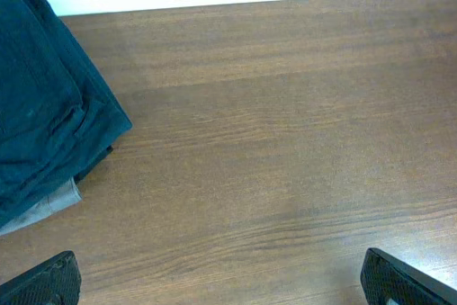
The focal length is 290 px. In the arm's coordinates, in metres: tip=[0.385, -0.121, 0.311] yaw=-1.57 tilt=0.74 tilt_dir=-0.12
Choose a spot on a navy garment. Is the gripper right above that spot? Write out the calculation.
Navy garment: at (31, 118)
Going straight down, the gripper lands at: (196, 249)
Offset right in the picture ≈ -0.214 m
Offset up in the picture ≈ 0.157 m
Picture right, in the arm's axes = (cos(yaw), sin(yaw)) = (cos(-1.57), sin(-1.57)) = (0.001, -1.000)
Picture up, in the arm's axes = (-sin(yaw), cos(yaw)) = (1.000, 0.001)
Move = offset right × picture right + offset up × picture up = -0.214 × (0.001, -1.000) + 0.157 × (1.000, 0.001) = (0.157, 0.214) m
Target = tip + move = (0.385, -0.121) + (0.157, 0.214) = (0.542, 0.093) m
Length of the move = √(0.157² + 0.214²) = 0.265 m
Lined up (within 0.02 m)? 0.265 ≥ 0.02, so no
